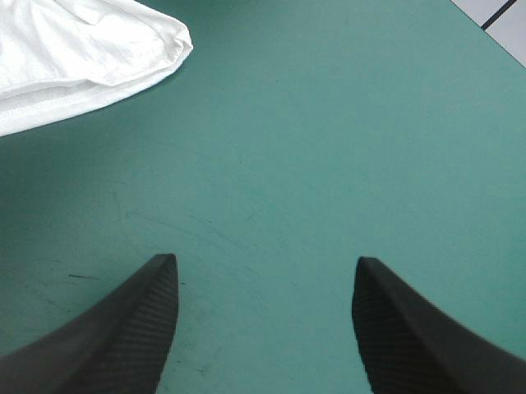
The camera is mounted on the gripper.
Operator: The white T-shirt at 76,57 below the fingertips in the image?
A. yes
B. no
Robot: B. no
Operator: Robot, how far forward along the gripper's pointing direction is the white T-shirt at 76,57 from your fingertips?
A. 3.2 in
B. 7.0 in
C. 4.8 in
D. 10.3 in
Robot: D. 10.3 in
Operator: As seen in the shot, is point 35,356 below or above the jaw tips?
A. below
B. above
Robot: A. below
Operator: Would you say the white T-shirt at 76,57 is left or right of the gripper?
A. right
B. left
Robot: B. left
